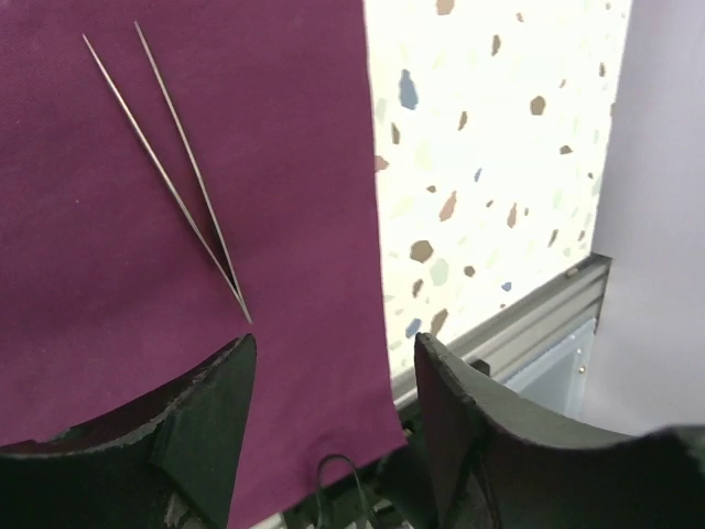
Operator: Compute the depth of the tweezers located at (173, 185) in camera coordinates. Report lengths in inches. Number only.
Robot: 6.9
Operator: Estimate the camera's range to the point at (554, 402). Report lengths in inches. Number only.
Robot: 19.4
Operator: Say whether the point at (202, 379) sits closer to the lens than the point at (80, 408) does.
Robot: yep
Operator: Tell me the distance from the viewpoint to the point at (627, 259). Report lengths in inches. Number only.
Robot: 17.2
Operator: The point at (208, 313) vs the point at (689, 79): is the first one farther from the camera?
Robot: nope
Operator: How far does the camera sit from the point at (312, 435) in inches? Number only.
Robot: 10.8
